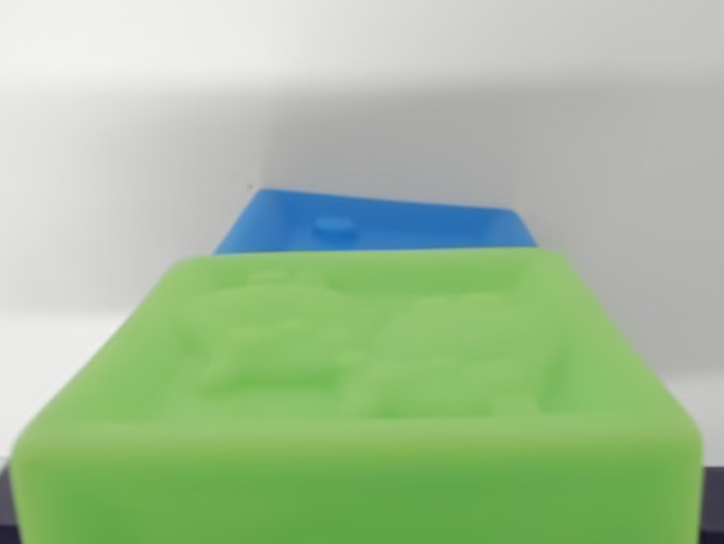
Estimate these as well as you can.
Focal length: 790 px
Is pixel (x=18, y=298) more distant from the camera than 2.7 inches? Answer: Yes.
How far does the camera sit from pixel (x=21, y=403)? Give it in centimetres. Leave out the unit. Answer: 17.7
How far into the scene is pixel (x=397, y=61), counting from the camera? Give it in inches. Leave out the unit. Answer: 6.0
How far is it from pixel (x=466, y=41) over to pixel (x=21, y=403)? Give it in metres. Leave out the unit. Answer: 0.122
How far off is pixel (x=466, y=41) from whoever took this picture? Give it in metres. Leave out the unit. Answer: 0.151
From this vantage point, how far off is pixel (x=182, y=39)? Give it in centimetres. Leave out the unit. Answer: 15.3
